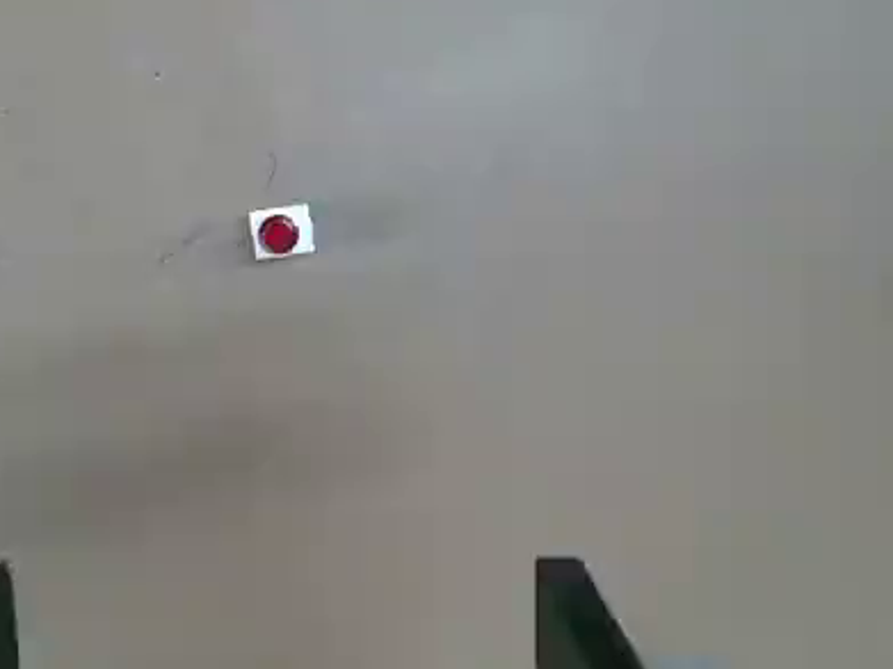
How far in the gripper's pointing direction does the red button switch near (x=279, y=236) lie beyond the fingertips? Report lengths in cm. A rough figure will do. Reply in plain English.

The approach-axis offset between the TCP and the red button switch near (x=279, y=236) is 36 centimetres.

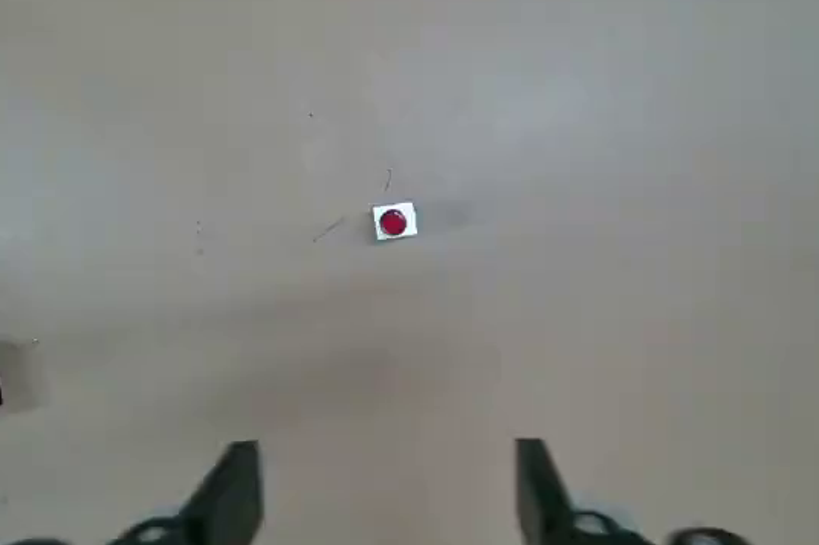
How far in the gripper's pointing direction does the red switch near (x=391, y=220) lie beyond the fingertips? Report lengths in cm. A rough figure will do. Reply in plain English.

The approach-axis offset between the TCP and the red switch near (x=391, y=220) is 36 centimetres.

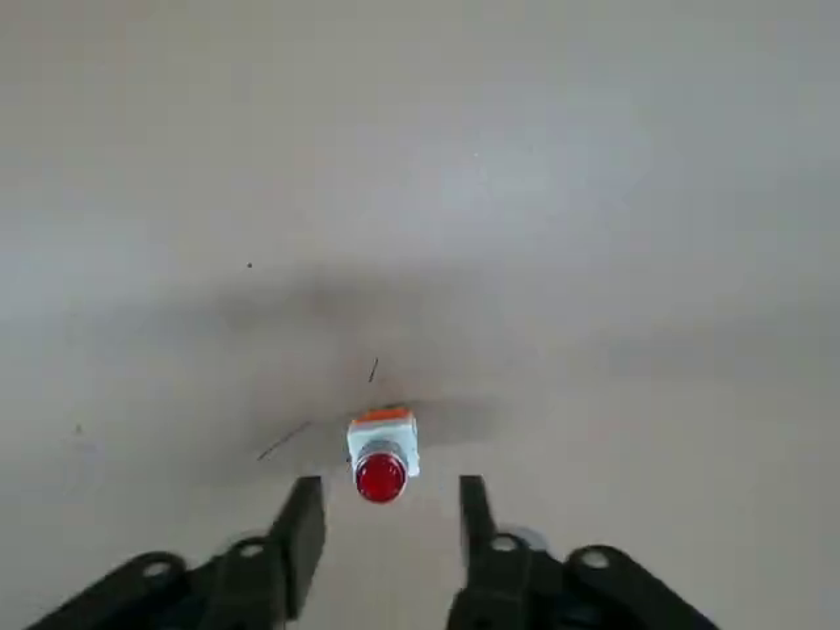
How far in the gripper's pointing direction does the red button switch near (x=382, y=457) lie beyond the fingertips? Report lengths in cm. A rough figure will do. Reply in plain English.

The approach-axis offset between the TCP and the red button switch near (x=382, y=457) is 10 centimetres.

